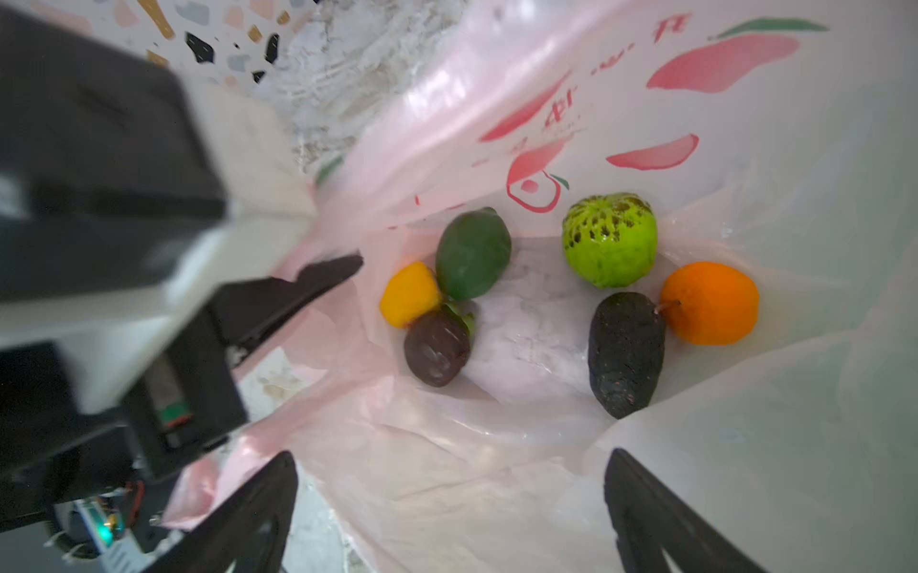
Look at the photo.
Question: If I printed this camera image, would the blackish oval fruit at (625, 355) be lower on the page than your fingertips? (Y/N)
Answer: N.

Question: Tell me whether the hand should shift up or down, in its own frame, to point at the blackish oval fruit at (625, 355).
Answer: The gripper should go down.

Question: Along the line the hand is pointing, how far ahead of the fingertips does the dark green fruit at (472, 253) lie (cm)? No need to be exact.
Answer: Looks like 20 centimetres.

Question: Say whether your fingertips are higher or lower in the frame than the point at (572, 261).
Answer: In the frame, the fingertips appear lower than the point at (572, 261).

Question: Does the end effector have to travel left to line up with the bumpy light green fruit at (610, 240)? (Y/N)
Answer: N

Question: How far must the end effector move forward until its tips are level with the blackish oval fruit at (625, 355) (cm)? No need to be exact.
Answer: 12 centimetres.

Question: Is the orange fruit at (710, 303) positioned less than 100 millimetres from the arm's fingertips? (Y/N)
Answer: N

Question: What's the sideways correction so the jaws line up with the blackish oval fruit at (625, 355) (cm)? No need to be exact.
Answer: Looks like 13 centimetres to the right.

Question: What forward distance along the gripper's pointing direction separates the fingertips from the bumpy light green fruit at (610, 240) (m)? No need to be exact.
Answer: Around 0.17 metres forward.

